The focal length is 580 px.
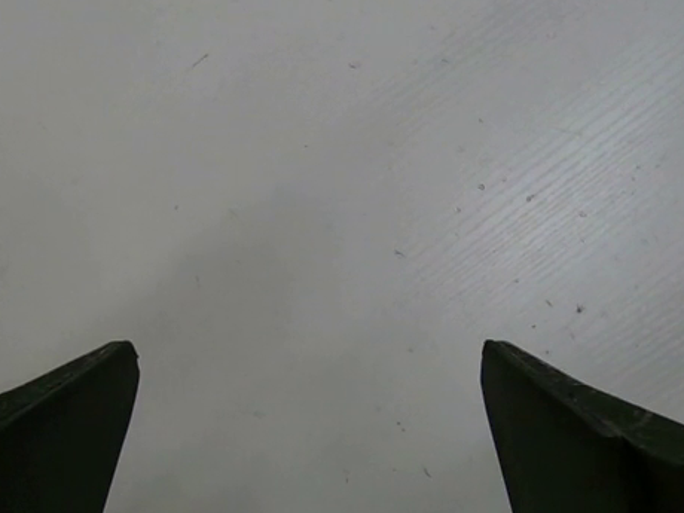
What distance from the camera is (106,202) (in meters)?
0.291

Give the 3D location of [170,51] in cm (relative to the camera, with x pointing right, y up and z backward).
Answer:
(-9.0, 10.7, -30.7)

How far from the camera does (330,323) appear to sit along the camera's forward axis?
0.244 metres

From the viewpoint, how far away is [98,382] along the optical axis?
0.125m

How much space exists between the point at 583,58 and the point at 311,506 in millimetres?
214

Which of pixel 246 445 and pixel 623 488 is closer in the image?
pixel 623 488

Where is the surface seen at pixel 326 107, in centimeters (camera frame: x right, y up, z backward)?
(-0.7, 6.8, -27.3)

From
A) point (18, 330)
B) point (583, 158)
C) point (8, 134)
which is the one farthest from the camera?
point (8, 134)

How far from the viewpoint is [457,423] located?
220mm

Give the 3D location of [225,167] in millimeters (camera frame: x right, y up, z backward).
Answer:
(-56, 42, -279)

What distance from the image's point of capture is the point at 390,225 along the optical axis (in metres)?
0.249

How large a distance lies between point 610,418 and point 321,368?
0.521ft

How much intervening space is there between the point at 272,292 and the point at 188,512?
0.328 ft

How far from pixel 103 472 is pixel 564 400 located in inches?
3.91

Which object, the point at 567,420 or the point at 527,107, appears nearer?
the point at 567,420

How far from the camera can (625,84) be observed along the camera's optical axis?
9.44 inches

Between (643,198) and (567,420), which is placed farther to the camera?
(643,198)

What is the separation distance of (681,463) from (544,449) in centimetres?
3.9

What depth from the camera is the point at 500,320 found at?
22.7 centimetres

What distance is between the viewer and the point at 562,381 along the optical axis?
4.36 inches

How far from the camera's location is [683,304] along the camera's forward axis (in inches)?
8.34

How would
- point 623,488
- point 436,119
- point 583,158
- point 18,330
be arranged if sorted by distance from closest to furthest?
point 623,488, point 583,158, point 436,119, point 18,330

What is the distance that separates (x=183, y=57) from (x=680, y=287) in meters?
0.251
